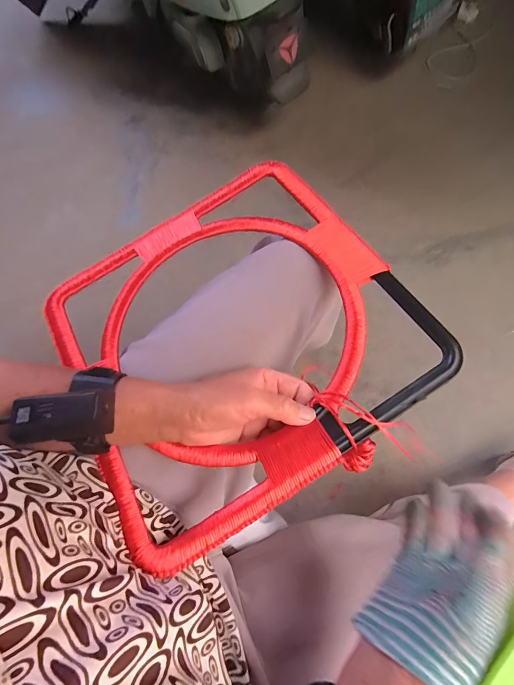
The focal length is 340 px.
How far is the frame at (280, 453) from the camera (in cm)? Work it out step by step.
Endpoints: (125, 543), (458, 340)
Actual span ~ 39.9 cm
Span in the image = sqrt((458 - 125)**2 + (543 - 340)**2) = 390 px
Distance = focal length * actual span / span in the image = 340 * 39.9 / 390 = 34.8 cm
